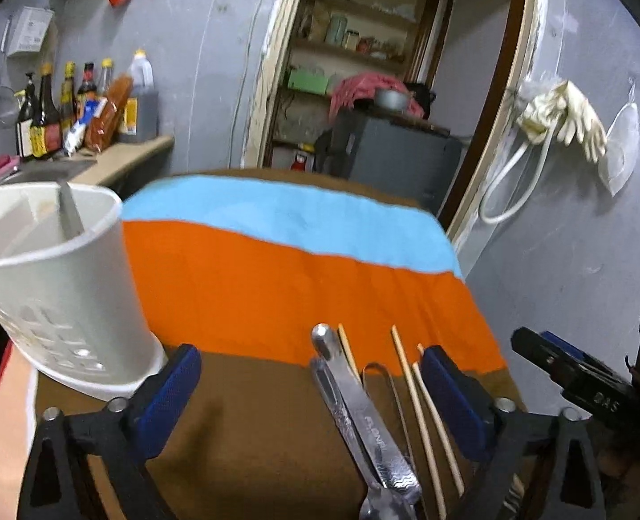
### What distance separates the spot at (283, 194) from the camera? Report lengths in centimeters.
39.7 centimeters

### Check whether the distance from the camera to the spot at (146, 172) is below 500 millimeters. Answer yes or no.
No

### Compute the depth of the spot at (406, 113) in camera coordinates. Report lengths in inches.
47.9 inches

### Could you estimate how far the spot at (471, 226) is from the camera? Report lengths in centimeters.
83.5 centimeters

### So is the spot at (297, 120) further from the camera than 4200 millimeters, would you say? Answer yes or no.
No

